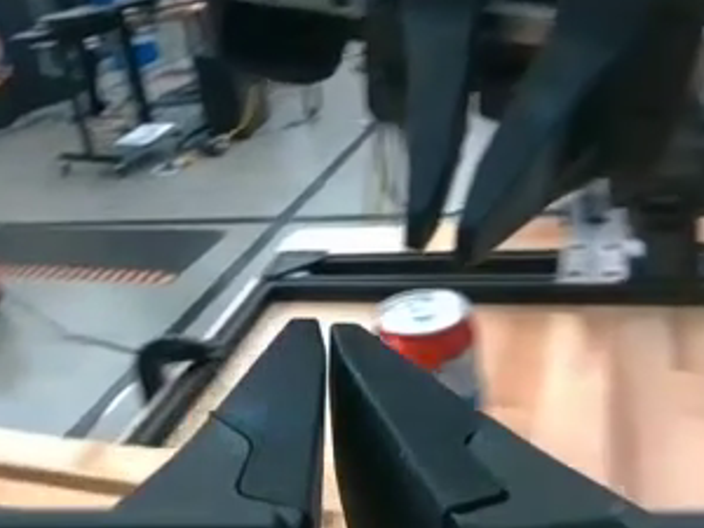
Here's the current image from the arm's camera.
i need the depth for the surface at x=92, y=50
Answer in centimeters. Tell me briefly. Relative to the camera, the surface at x=92, y=50 sits at a depth of 471 centimeters.
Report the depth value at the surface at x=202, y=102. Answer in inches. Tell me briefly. The surface at x=202, y=102 lies at roughly 181 inches from the camera.
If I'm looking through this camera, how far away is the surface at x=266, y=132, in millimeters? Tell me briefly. The camera sees the surface at x=266, y=132 at a depth of 4661 millimeters.
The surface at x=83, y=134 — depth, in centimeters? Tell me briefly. The camera sees the surface at x=83, y=134 at a depth of 463 centimeters.
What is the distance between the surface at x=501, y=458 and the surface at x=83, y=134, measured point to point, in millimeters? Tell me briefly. Straight-line distance, the surface at x=501, y=458 to the surface at x=83, y=134: 4943 millimeters.
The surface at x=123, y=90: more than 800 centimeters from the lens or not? nope
